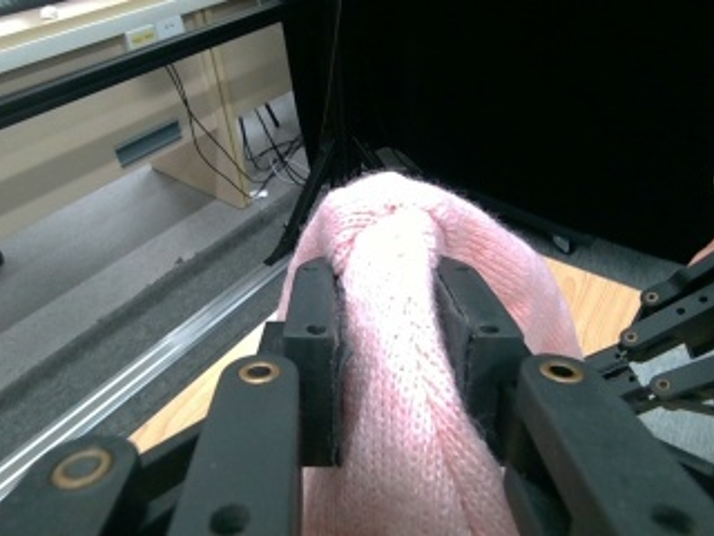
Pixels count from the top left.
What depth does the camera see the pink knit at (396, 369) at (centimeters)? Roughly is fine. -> 8 cm
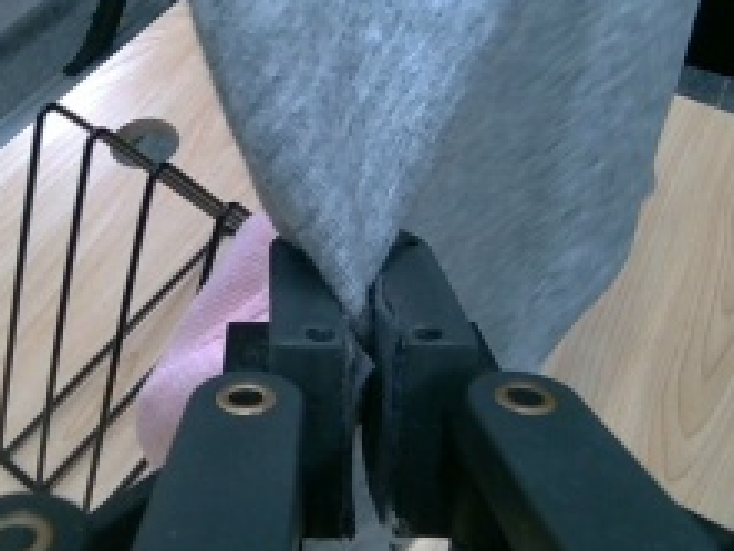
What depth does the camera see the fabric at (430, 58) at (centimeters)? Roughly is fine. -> 10 cm
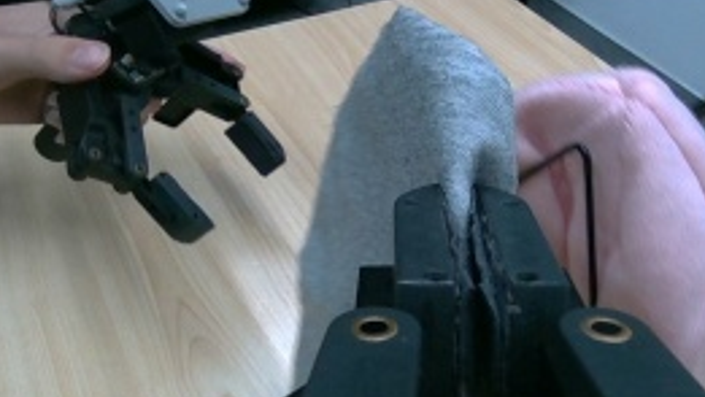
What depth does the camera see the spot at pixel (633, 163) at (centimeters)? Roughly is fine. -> 21 cm
